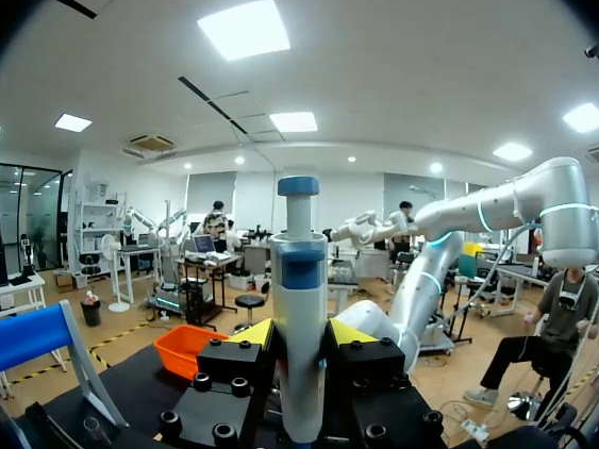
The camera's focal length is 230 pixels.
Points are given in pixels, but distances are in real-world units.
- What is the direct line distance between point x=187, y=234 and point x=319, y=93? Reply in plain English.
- The distance of point x=187, y=234 from point x=319, y=93 is about 2.61 m.
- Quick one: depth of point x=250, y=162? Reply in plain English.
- The depth of point x=250, y=162 is 4.78 m.
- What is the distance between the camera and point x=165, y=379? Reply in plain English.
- The photo places point x=165, y=379 at a depth of 0.41 m.
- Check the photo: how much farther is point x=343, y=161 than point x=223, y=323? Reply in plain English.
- The front-to-back separation from point x=223, y=323 back to point x=343, y=161 is 2.22 m.
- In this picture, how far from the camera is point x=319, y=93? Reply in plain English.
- The photo places point x=319, y=93 at a depth of 2.21 m.
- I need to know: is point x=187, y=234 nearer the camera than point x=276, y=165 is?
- Yes.
